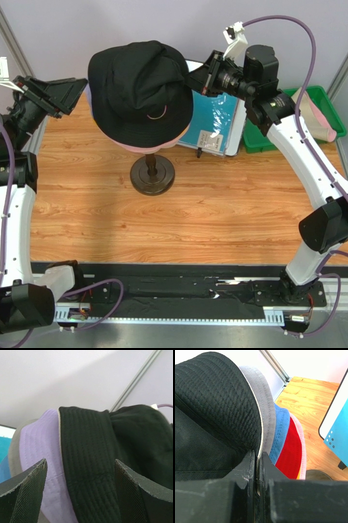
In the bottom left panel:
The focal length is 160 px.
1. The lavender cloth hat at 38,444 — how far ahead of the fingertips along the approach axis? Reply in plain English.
Measured along the approach axis, the fingertips are short of the lavender cloth hat at 38,444 by 4.7 cm.
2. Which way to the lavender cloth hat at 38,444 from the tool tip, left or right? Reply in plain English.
The lavender cloth hat at 38,444 lies to the gripper's left.
